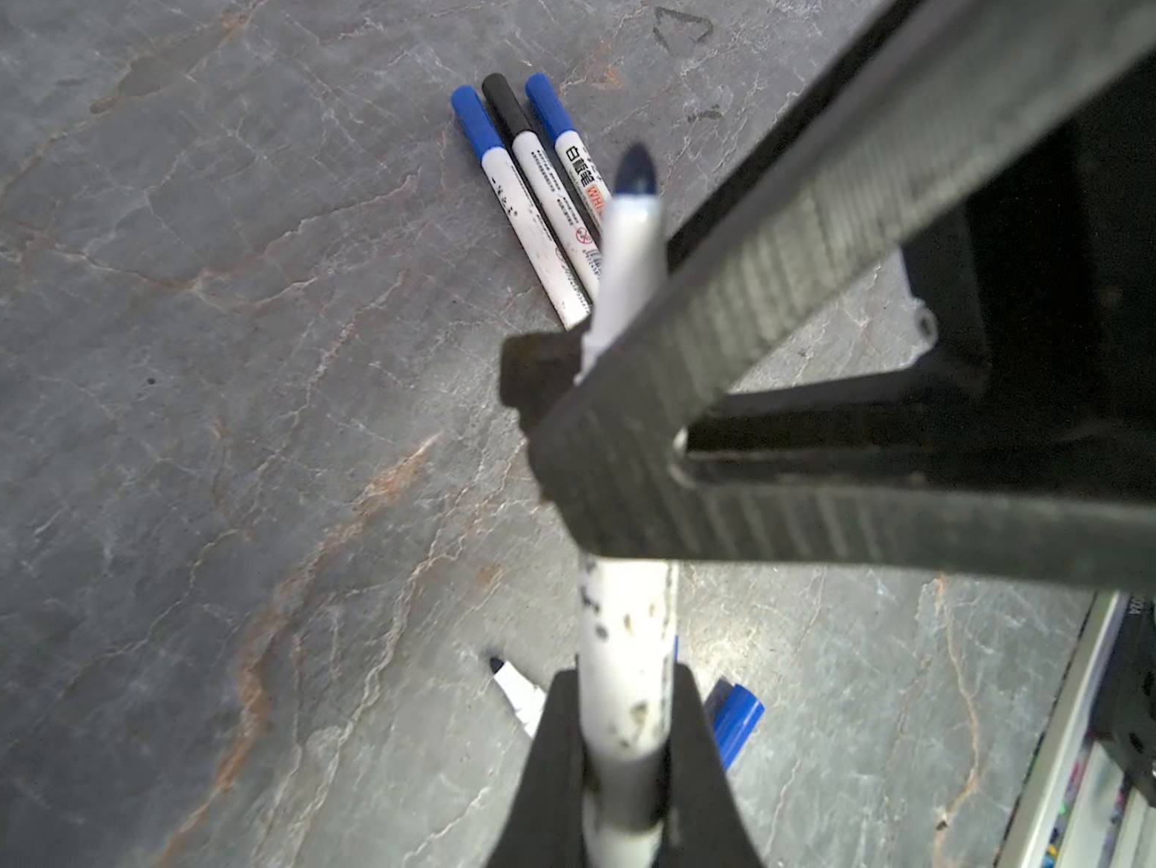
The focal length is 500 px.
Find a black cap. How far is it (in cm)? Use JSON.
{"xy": [514, 123], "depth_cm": 24.5}
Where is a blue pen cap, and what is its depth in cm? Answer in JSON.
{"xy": [742, 711], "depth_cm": 20.0}
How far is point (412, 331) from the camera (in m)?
0.213
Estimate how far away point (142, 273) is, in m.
0.187
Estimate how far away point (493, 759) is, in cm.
17.9
